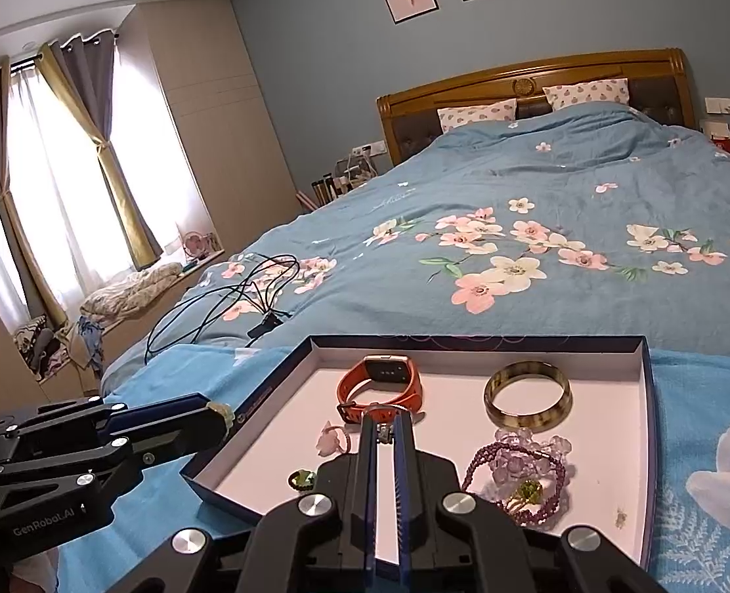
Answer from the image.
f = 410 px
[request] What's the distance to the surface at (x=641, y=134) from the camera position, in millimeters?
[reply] 1264 mm
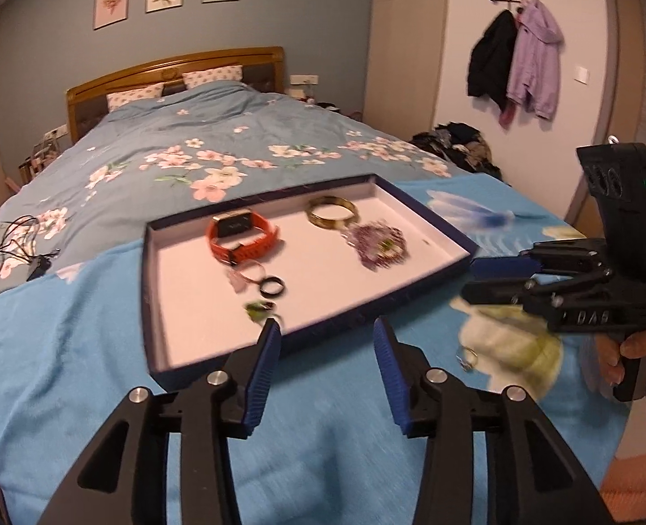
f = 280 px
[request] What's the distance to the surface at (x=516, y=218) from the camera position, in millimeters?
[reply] 359 mm
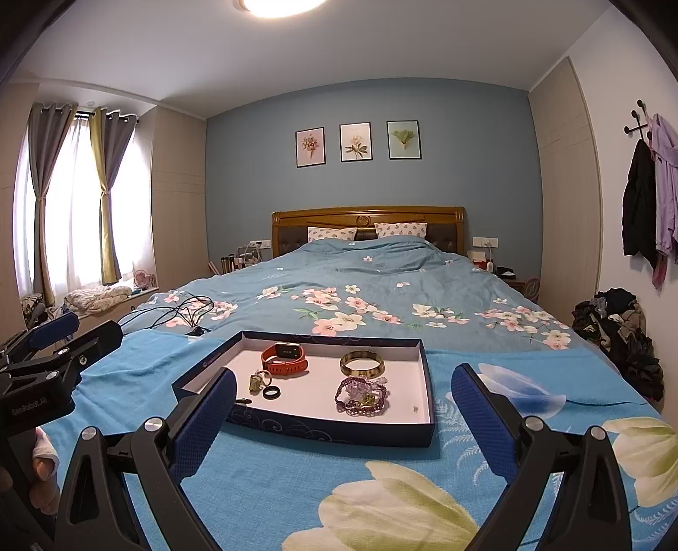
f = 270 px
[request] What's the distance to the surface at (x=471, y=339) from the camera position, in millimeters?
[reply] 592 mm
